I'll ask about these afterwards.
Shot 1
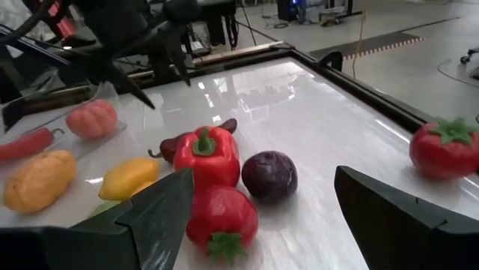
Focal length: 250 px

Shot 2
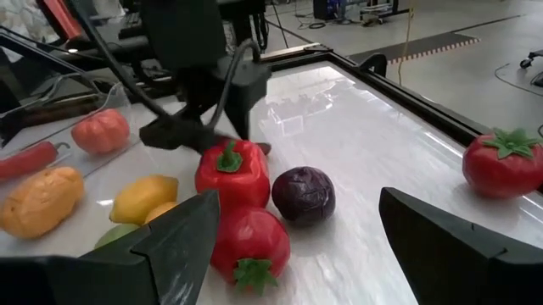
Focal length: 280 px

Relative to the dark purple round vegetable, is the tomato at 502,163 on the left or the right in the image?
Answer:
right
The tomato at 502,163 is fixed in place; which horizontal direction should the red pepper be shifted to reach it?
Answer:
right
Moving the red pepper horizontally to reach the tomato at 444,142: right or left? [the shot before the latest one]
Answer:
right
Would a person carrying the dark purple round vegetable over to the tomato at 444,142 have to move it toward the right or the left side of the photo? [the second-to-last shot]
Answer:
right
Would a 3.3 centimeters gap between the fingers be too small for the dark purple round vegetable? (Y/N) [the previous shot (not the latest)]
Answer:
Y
